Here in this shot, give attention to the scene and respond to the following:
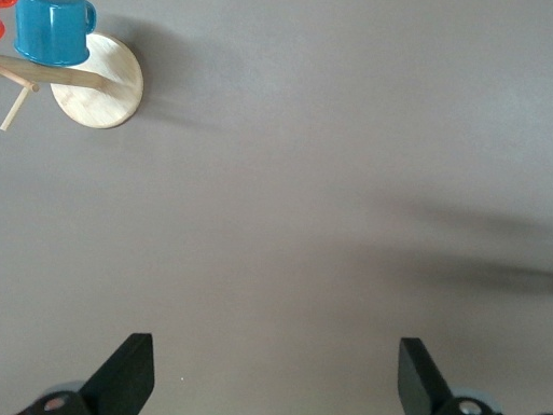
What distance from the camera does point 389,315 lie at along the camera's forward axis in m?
0.645

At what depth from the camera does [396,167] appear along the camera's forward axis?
596 millimetres

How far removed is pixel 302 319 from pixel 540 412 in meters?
0.421

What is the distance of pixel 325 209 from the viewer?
2.033 ft

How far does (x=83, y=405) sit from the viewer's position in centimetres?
12.0

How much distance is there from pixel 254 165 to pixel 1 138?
383 millimetres

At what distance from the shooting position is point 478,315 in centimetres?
63.1

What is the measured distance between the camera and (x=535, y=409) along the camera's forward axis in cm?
65.5

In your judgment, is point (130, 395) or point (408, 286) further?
point (408, 286)

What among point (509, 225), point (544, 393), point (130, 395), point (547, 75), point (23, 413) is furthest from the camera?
point (544, 393)

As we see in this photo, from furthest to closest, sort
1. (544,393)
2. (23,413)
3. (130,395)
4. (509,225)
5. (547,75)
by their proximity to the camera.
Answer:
(544,393)
(509,225)
(547,75)
(130,395)
(23,413)

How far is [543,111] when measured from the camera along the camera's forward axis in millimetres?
558

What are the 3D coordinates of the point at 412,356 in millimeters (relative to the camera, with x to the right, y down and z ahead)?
(44, 48, 134)

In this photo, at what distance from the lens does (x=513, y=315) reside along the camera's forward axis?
625mm

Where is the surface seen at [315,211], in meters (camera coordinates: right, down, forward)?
(0.058, 0.006, 0.622)

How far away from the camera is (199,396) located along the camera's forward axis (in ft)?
2.326

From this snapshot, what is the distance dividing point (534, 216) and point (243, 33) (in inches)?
19.50

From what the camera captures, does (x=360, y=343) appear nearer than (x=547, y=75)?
No

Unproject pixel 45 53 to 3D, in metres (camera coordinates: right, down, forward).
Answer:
(-0.249, -0.167, 0.462)

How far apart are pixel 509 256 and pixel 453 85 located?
268 millimetres

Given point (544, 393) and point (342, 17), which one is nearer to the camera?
point (342, 17)

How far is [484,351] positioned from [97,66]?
0.721 m

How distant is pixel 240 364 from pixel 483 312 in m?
0.395
